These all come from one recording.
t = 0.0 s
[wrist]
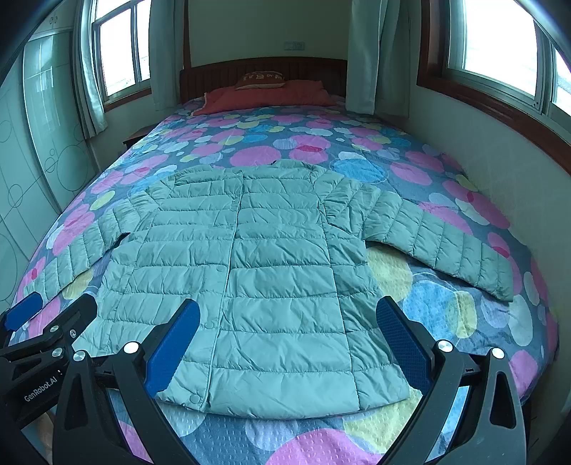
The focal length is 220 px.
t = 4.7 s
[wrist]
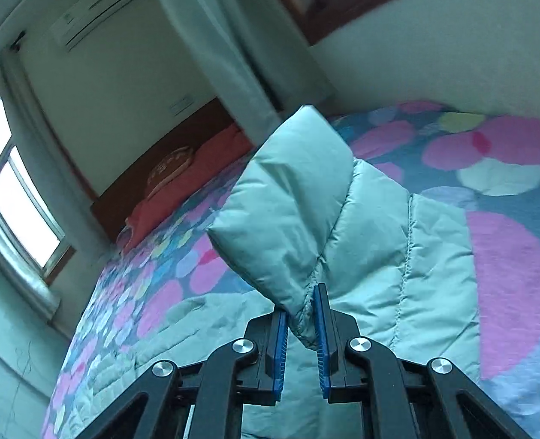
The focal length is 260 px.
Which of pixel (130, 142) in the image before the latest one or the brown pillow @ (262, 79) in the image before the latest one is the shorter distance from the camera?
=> the brown pillow @ (262, 79) in the image before the latest one
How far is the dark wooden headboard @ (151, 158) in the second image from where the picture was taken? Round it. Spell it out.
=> sixty-five inches
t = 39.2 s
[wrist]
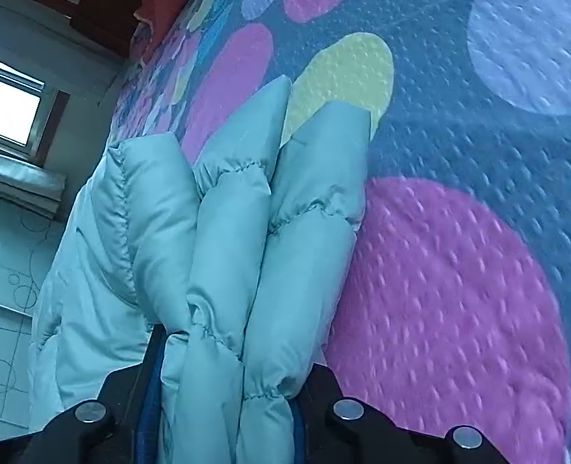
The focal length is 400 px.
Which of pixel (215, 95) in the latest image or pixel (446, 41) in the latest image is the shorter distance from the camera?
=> pixel (446, 41) in the latest image
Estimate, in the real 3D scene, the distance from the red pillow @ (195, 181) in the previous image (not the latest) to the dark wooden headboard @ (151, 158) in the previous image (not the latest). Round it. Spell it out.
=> twenty-three inches
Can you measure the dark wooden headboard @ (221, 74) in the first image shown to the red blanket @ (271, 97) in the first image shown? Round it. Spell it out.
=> twenty-five inches
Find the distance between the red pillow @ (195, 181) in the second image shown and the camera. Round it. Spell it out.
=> fifty-three inches
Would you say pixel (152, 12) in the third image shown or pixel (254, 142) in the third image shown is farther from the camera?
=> pixel (152, 12) in the third image shown
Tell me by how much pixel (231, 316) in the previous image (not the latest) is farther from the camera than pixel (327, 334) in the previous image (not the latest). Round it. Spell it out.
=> nine inches
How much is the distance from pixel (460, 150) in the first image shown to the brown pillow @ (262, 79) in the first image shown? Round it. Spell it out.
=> fifty-one inches
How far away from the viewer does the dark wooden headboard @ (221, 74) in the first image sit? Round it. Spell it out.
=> fifty-four inches
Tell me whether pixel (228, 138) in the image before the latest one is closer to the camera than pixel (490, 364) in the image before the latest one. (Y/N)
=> N
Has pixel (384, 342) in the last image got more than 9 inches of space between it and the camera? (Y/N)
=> N
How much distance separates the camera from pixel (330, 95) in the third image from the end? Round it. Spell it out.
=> fifty-five inches
